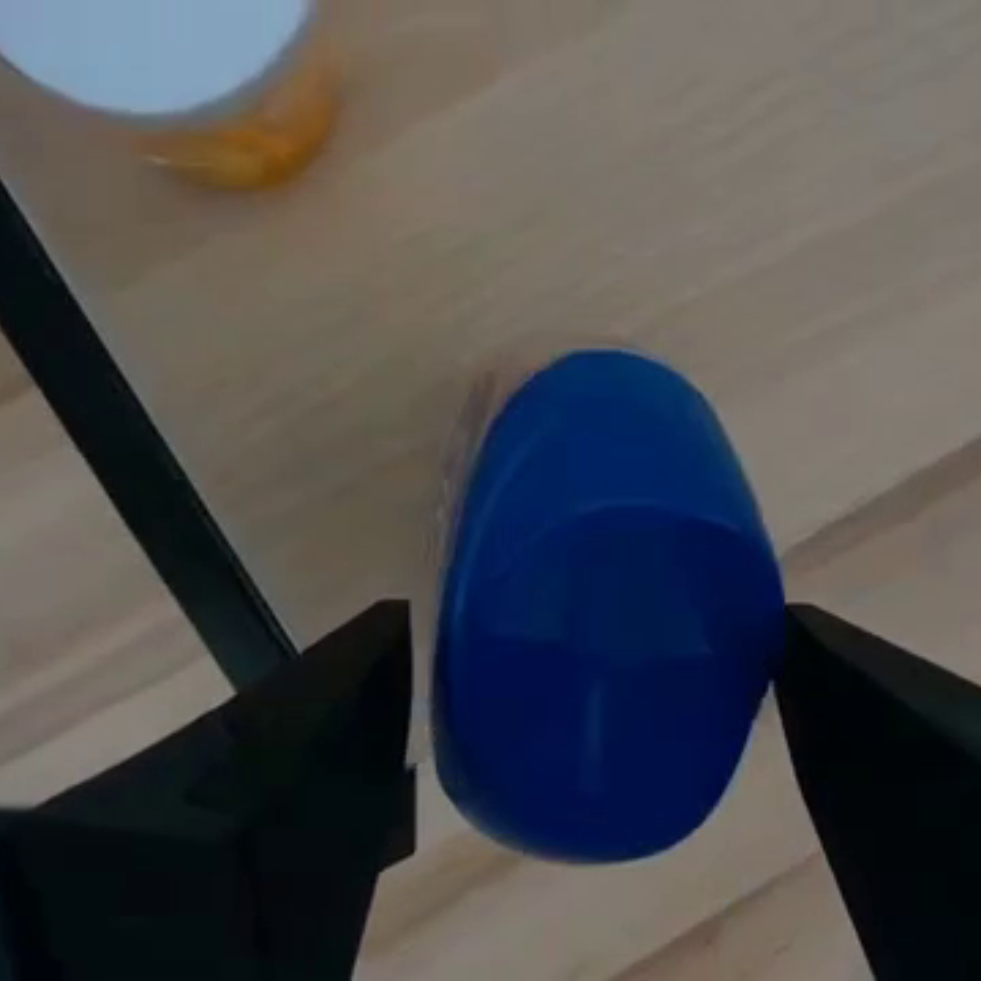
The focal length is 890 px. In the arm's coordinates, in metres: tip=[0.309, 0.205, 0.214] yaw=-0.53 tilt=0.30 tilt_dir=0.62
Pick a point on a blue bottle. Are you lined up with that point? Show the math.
Blue bottle: at (606, 600)
Going straight down, the gripper lands at: (610, 652)
Offset right in the image ≈ -0.003 m
Offset up in the image ≈ 0.009 m
Image right, in the arm's axes = (cos(yaw), sin(yaw)) = (cos(-0.53), sin(-0.53)) = (0.863, -0.506)
Image up, in the arm's axes = (-sin(yaw), cos(yaw)) = (0.506, 0.863)
Move = offset right × image right + offset up × image up = -0.003 × (0.863, -0.506) + 0.009 × (0.506, 0.863) = (0.002, 0.009) m
Goal = tip + move = (0.309, 0.205) + (0.002, 0.009) = (0.311, 0.214) m
Length of the move = √(0.002² + 0.009²) = 0.009 m
Lined up (within 0.02 m)? 0.009 < 0.02, so yes
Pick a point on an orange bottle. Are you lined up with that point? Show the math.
Orange bottle: at (211, 77)
Going straight down, the gripper lands at: (610, 652)
Offset right in the image ≈ -0.046 m
Offset up in the image ≈ 0.069 m
Image right, in the arm's axes = (cos(yaw), sin(yaw)) = (cos(-0.53), sin(-0.53)) = (0.863, -0.506)
Image up, in the arm's axes = (-sin(yaw), cos(yaw)) = (0.506, 0.863)
Move = offset right × image right + offset up × image up = -0.046 × (0.863, -0.506) + 0.069 × (0.506, 0.863) = (-0.005, 0.083) m
Goal = tip + move = (0.309, 0.205) + (-0.005, 0.083) = (0.304, 0.288) m
Length of the move = √((-0.005)² + 0.083²) = 0.083 m
Lined up (within 0.02 m)? 0.083 ≥ 0.02, so no
